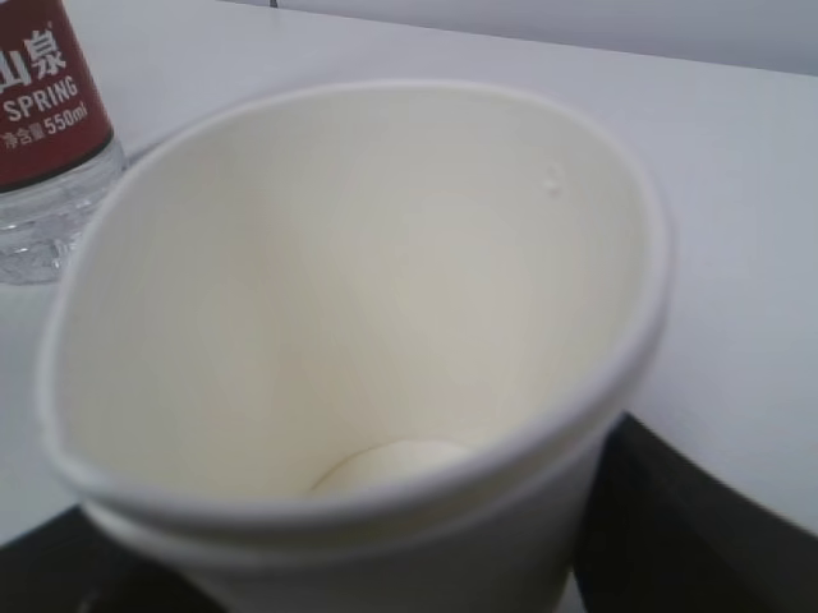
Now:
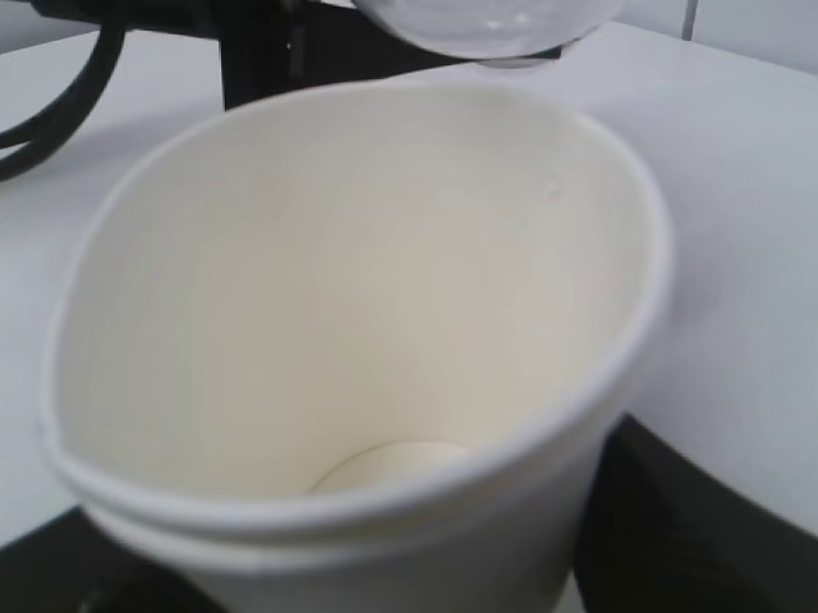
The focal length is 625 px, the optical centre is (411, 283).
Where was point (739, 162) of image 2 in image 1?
[296, 93]
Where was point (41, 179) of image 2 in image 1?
out of view
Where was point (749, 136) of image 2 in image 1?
[308, 72]
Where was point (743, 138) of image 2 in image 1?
[302, 75]
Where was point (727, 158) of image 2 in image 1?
[287, 91]
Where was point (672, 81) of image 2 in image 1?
[256, 40]
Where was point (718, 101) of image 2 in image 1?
[289, 50]
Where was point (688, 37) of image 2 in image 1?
[275, 5]
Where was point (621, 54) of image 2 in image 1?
[216, 24]
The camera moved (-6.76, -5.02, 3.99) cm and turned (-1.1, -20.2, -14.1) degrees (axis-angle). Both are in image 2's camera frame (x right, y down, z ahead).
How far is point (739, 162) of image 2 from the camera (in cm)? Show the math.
Match in image 1: (296, 93)
Lens distortion: small
With the camera's turn undone = (296, 93) rotated by (1.1, 20.2, 14.1) degrees = (569, 82)
Parallax in x = 569 - 739 = -170 px
Pixels from centre = 569 - 411 = 158 px
Depth = (focal length * move right - pixels from centre * move ahead) / parallax = (625 * (-6.76) - 158 * 3.99) / (-170) = (-4225 - 630.42) / (-170) = -4855.42 / (-170) = 28.6 cm
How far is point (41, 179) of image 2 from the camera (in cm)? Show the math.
Match in image 1: out of view, so can't triangulate
Depth by eye ~ 36.8 cm
